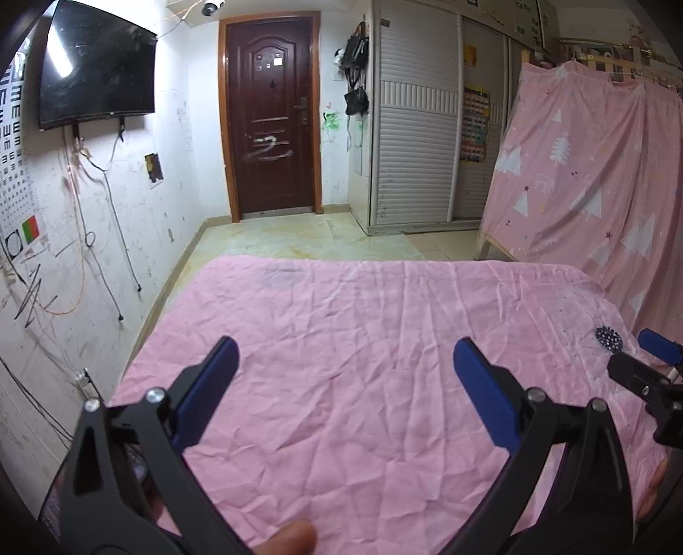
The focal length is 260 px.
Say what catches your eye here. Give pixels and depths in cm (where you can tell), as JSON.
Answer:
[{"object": "pink cloth-covered table", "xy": [363, 342], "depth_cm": 21.5}, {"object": "brown door", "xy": [269, 119], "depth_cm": 201.6}, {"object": "wall TV", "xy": [93, 68]}]

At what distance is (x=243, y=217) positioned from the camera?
2.421m

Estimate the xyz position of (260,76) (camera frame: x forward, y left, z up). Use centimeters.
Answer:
(176.9, 75.5, 170.3)

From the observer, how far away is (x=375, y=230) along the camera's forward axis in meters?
2.104

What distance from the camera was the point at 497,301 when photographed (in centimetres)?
25.7

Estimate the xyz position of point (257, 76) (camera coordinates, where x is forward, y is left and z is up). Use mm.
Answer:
(1764, 781, 1699)

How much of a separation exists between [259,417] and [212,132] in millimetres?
2454

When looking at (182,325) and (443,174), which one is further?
(443,174)

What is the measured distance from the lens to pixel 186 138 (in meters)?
1.729

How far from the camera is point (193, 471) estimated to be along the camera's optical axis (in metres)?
0.107

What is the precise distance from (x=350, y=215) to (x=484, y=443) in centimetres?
244.0

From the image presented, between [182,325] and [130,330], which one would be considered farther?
[130,330]

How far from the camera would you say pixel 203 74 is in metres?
1.559

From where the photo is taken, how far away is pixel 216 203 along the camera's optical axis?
7.429 ft

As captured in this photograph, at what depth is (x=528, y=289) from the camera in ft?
0.898

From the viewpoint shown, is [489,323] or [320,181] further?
[320,181]

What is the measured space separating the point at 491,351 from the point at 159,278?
1.695 m

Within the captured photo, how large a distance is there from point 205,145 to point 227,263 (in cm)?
225.0
